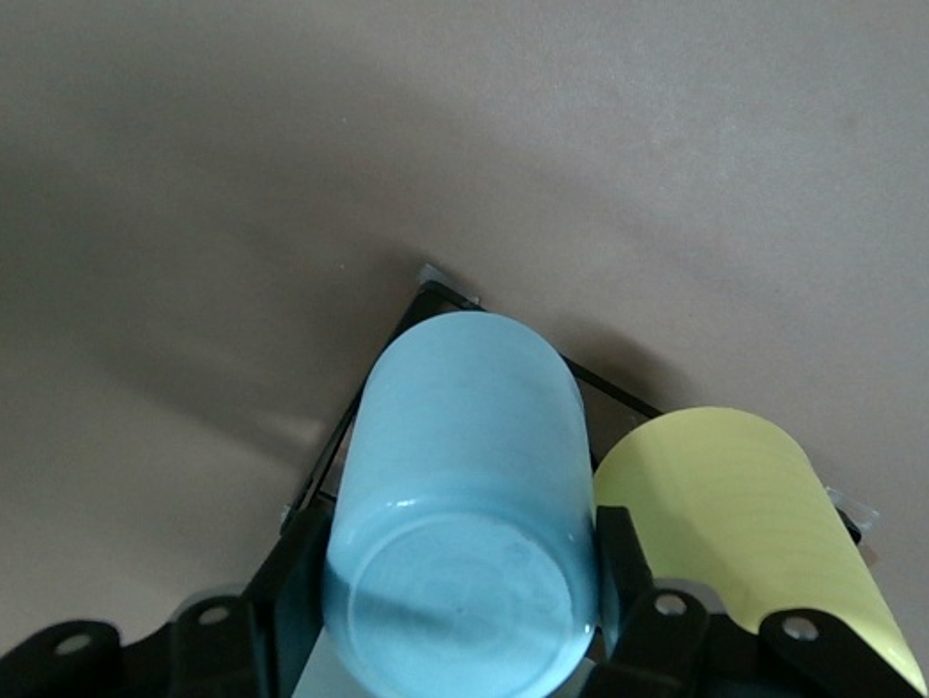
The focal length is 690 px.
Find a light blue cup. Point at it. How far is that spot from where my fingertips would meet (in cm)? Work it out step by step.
Where the fingertips would meet: pixel (464, 539), depth: about 16.4 cm
Light blue cup: pixel (460, 577), depth: about 13.1 cm
Ahead = object depth - fingertip depth = 13.1 - 16.4 = -3.3 cm
Right of the fingertips: about 0.1 cm
Down from the fingertips: about -0.5 cm
Distance = sqrt(ahead^2 + right^2 + down^2) = sqrt((-3.3)^2 + 0.1^2 + (-0.5)^2) = 3.3 cm
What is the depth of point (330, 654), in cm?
28.4
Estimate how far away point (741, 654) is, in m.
0.11
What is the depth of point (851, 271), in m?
0.29
